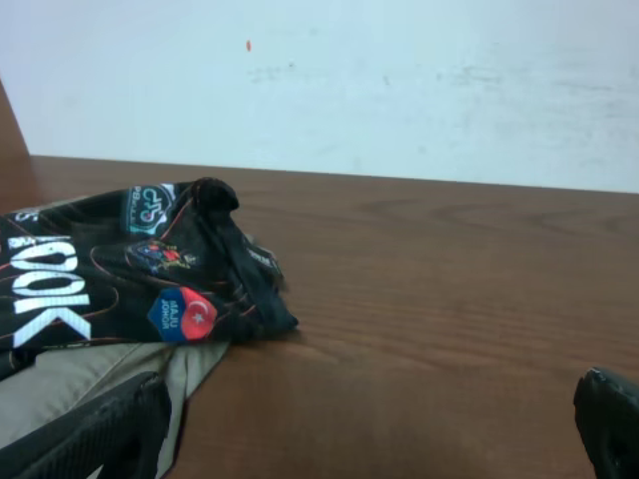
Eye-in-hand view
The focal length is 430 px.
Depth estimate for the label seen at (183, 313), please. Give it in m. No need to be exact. I'd say 0.26 m.
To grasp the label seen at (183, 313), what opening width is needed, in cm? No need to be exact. roughly 4 cm
